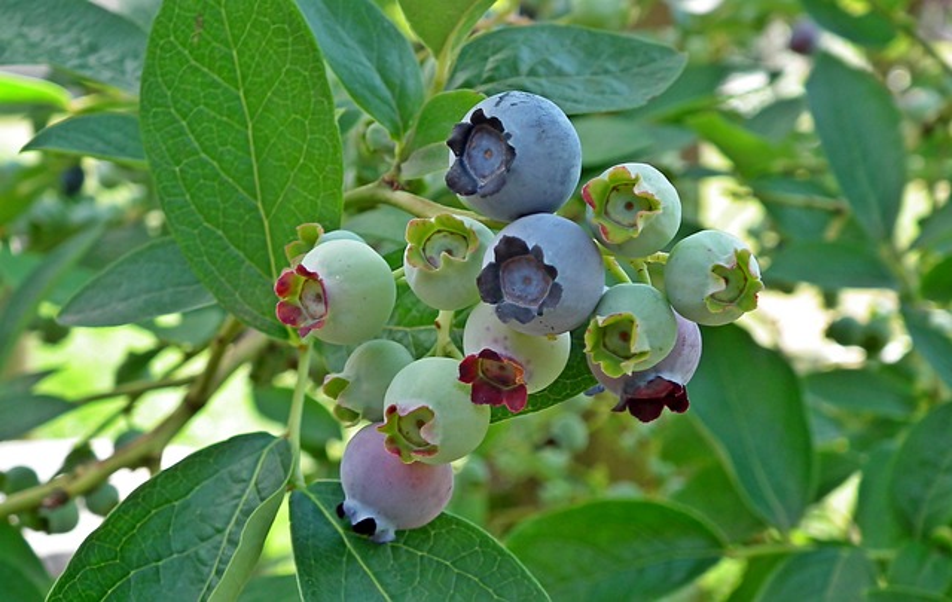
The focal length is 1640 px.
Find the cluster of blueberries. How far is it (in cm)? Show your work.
Position in the image: (507, 306)
Edges: (338, 400), (677, 208)
Size in pixels = √((677 - 338)² + (400 - 208)²) = 390 px
Actual size ≈ 3.9 cm
Distance from the camera = focal length · actual size / size in pixels = 1640 · 3.9 / 390 = 16.4 cm
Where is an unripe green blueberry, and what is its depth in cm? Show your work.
Position in the image: (388, 488)
Edges: (341, 465), (441, 512)
Size in pixels = √((441 - 341)² + (512 - 465)²) = 110 px
Actual size ≈ 1.2 cm
Distance from the camera = focal length · actual size / size in pixels = 1640 · 1.2 / 110 = 17.9 cm
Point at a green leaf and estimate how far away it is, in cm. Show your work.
Position in the image: (568, 66)
Edges: (458, 60), (679, 72)
Size in pixels = √((679 - 458)² + (72 - 60)²) = 221 px
Actual size ≈ 2.8 cm
Distance from the camera = focal length · actual size / size in pixels = 1640 · 2.8 / 221 = 20.8 cm
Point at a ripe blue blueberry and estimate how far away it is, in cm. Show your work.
Position in the image: (513, 156)
Edges: (446, 173), (580, 143)
Size in pixels = √((580 - 446)² + (173 - 143)²) = 137 px
Actual size ≈ 1.4 cm
Distance from the camera = focal length · actual size / size in pixels = 1640 · 1.4 / 137 = 16.8 cm
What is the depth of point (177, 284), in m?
0.219
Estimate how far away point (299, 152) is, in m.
0.190
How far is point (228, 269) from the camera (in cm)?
19.7
